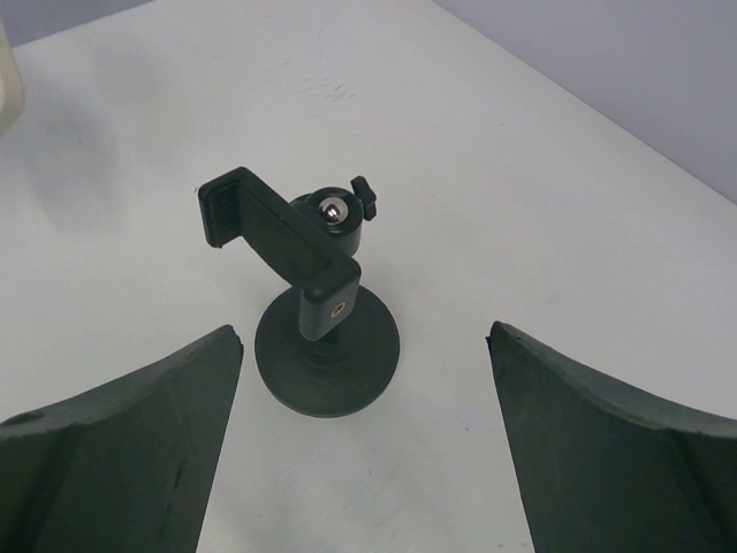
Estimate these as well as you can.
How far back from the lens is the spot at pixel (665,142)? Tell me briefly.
Along the camera's viewing axis, the spot at pixel (665,142) is 50 centimetres out.
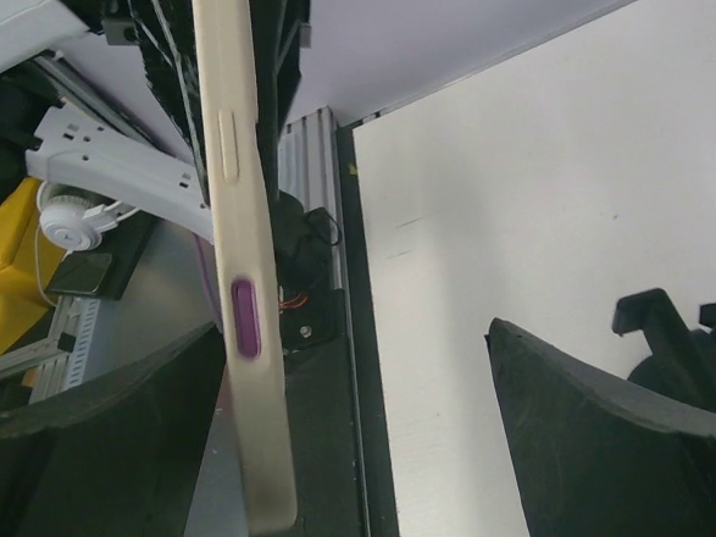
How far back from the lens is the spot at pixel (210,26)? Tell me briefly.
Along the camera's viewing axis, the spot at pixel (210,26) is 10 centimetres out.
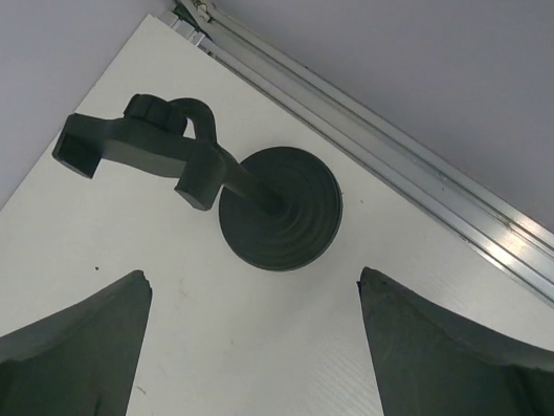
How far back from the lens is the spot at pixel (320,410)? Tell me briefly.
Along the camera's viewing axis, the spot at pixel (320,410) is 32 centimetres out.
